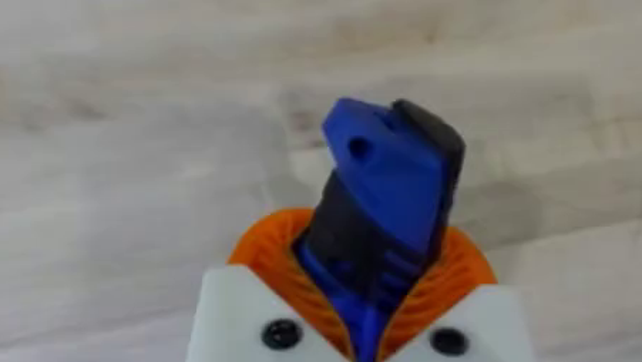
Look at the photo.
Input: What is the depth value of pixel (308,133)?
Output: 36.3 centimeters
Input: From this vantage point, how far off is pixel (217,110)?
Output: 36.3 centimeters
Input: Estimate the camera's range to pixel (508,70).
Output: 36.3 centimeters
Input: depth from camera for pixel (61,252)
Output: 36.1 centimeters
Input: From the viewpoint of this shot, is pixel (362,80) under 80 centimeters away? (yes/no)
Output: Yes
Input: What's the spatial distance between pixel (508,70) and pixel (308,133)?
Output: 14.8 centimeters
